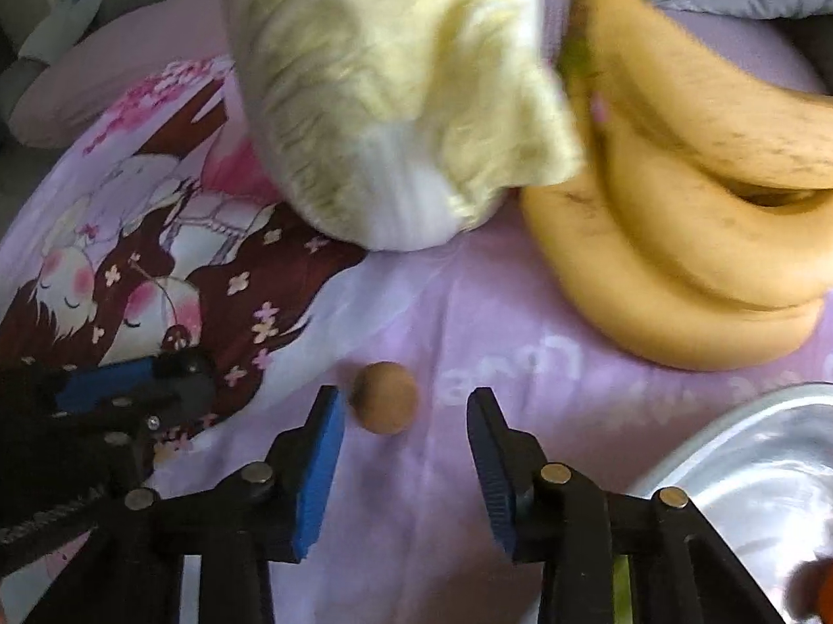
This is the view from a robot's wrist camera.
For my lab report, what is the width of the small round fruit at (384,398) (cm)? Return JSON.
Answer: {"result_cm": 2.5}
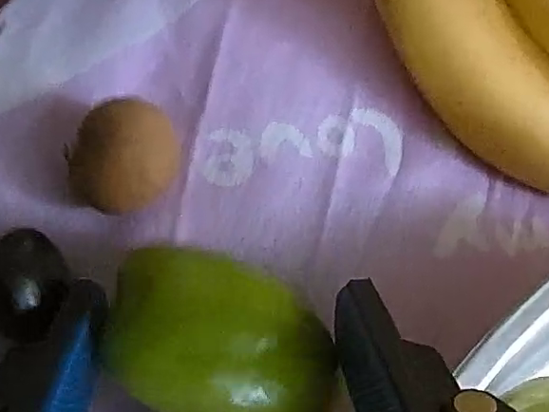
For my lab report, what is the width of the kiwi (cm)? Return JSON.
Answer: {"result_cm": 2.4}
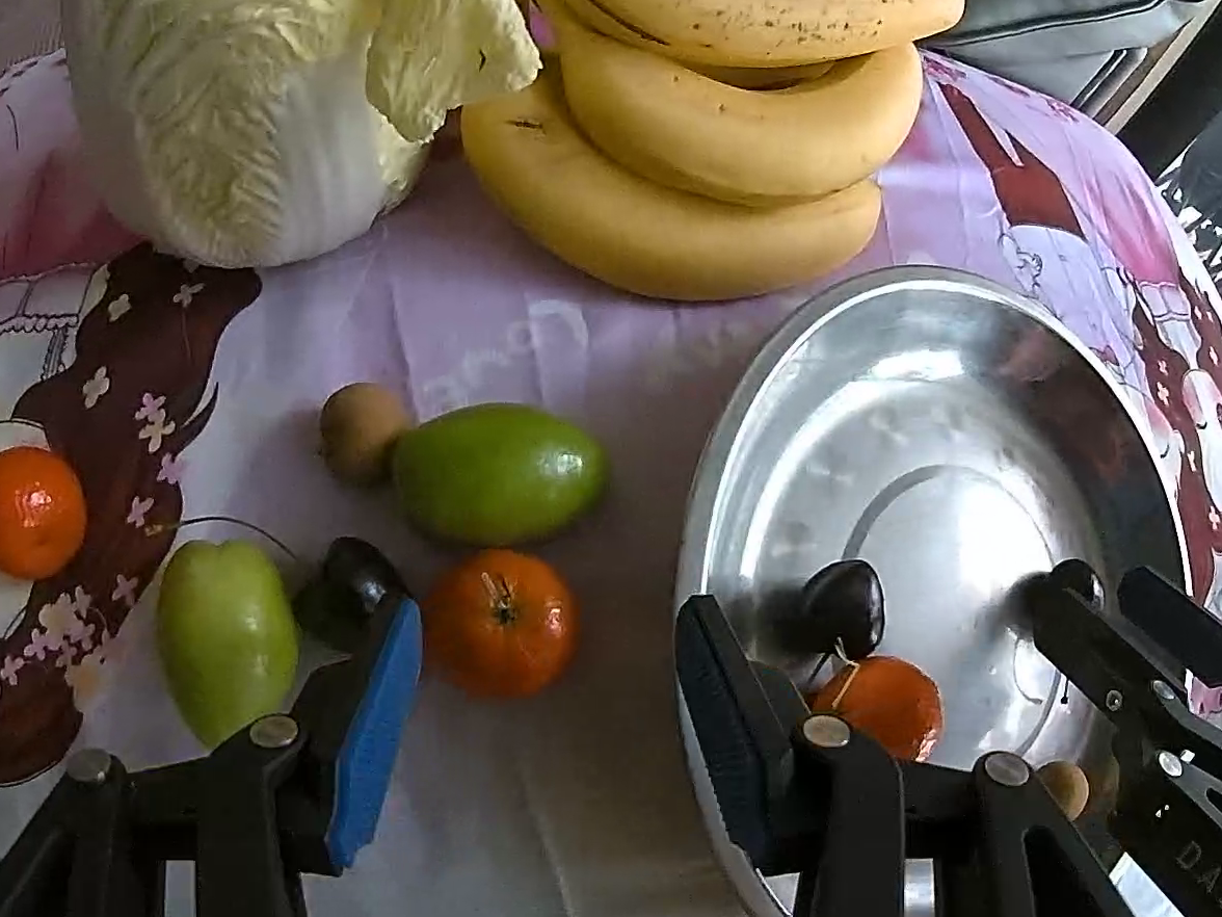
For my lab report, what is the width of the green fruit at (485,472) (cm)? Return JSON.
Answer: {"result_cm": 3.6}
